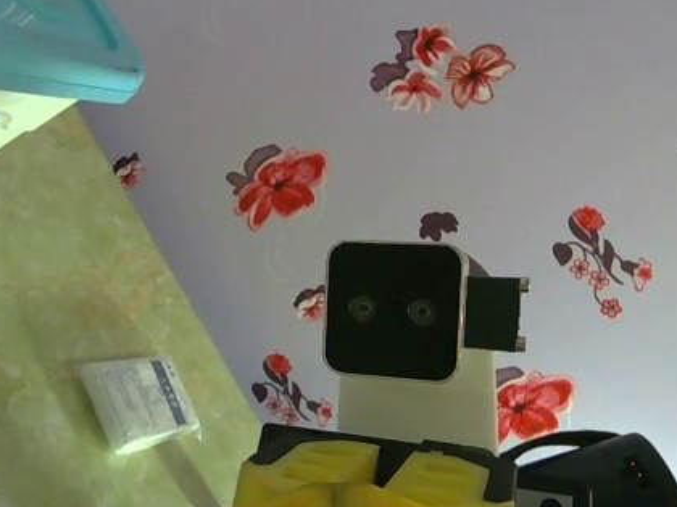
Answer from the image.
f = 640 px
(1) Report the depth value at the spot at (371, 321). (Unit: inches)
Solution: 7.6
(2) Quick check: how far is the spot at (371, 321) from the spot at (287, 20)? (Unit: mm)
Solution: 577
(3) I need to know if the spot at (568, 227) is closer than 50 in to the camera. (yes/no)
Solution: Yes.
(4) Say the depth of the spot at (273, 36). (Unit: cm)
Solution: 70.2
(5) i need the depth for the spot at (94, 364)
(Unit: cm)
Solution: 46.8
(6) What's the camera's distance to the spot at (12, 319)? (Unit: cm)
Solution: 44.3
